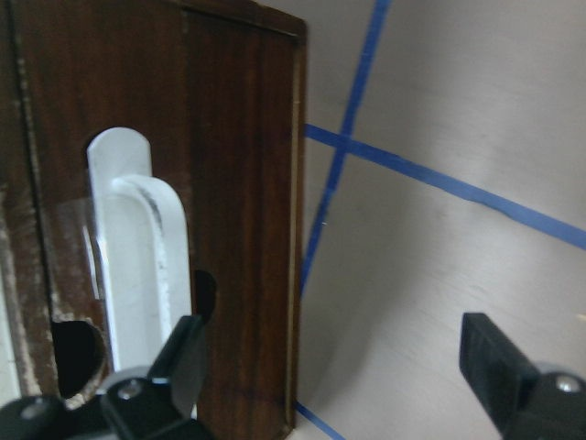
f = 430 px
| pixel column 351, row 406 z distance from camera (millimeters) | 350 |
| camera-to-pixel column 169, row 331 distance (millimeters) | 190 |
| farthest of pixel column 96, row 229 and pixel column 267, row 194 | pixel column 267, row 194 |
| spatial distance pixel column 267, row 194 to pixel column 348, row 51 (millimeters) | 110 |
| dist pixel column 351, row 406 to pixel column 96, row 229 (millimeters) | 256 |
